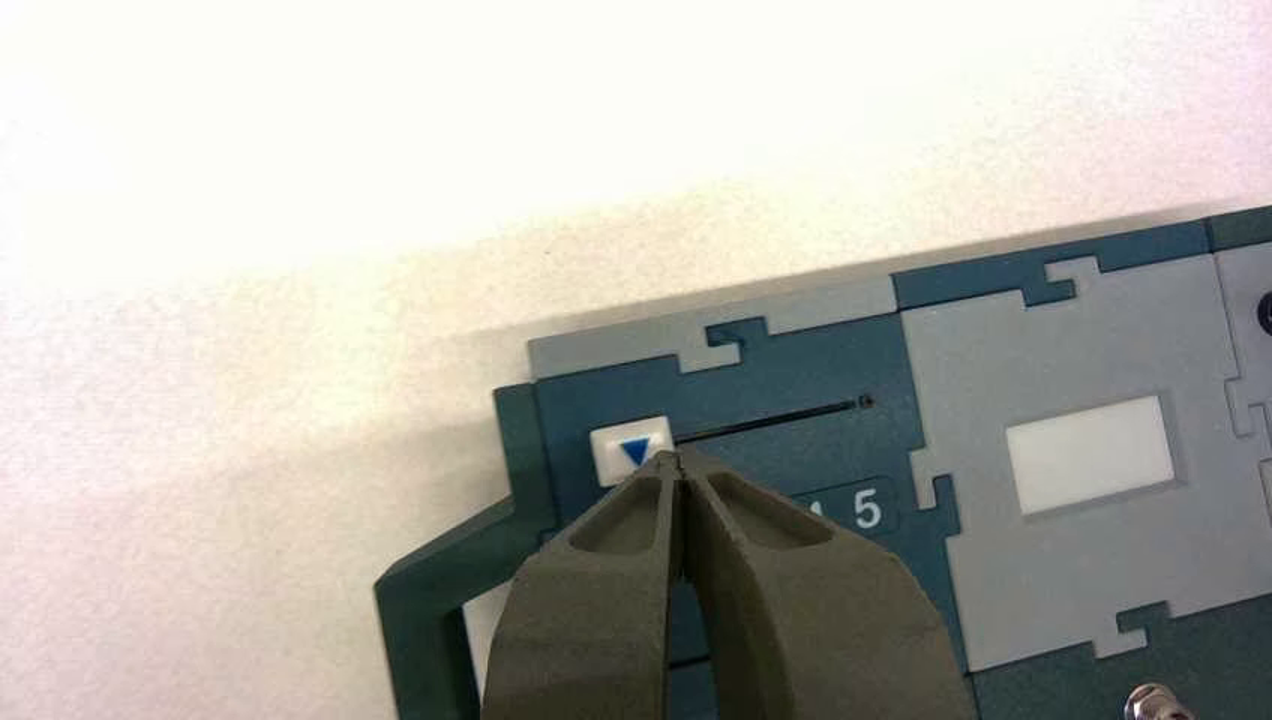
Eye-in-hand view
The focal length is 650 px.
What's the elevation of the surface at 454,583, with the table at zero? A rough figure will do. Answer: 8 centimeters
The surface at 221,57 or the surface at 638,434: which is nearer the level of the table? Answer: The surface at 221,57
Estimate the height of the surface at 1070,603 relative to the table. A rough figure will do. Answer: 9 centimeters
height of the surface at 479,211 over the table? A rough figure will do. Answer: 0 centimeters
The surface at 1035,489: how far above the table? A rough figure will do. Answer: 8 centimeters
